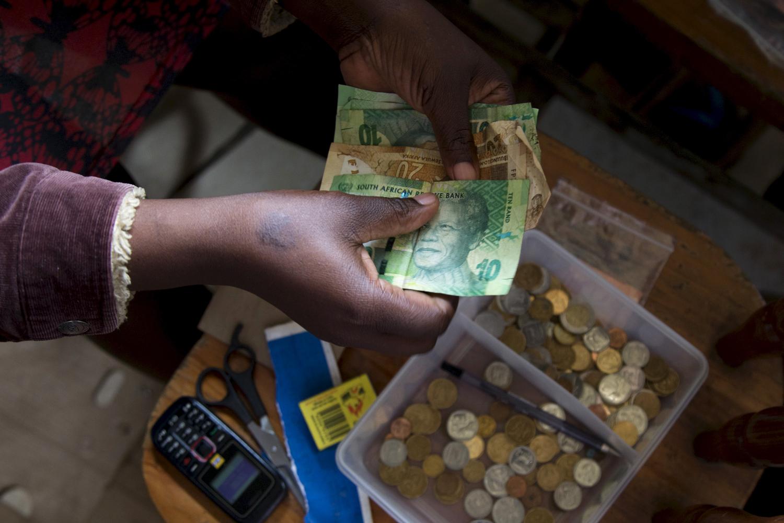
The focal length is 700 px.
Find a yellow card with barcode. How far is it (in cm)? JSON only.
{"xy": [337, 410], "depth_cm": 48.5}
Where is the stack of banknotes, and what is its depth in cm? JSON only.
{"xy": [465, 205], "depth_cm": 46.1}
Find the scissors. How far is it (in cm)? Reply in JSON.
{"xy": [257, 409], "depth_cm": 48.6}
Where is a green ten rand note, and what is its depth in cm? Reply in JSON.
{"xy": [451, 234], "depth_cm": 46.6}
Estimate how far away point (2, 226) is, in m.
0.360
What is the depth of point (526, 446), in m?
0.487
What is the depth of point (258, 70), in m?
0.596
